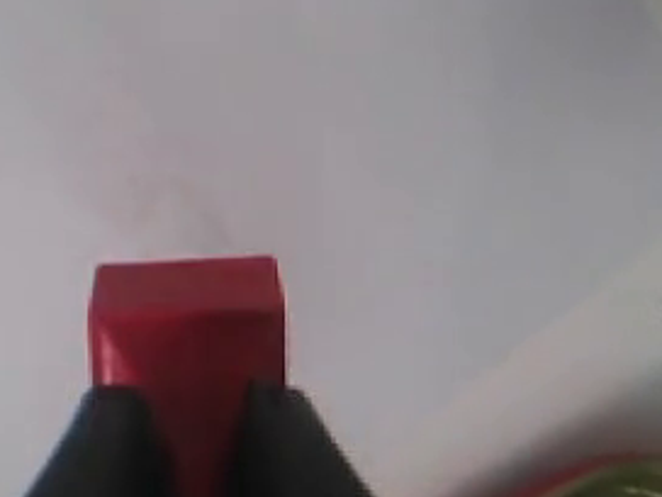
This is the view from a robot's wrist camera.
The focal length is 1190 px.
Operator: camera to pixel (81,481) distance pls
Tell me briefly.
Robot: The distance from the camera to pixel (81,481) is 9.5 cm.
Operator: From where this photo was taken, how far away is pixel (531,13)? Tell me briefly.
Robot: The distance between the lens and pixel (531,13) is 19.1 cm.
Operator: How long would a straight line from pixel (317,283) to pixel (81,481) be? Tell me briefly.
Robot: The real-world distance between pixel (317,283) and pixel (81,481) is approximately 10.3 cm.
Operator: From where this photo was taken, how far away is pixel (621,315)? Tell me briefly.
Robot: The depth of pixel (621,315) is 20.7 cm.
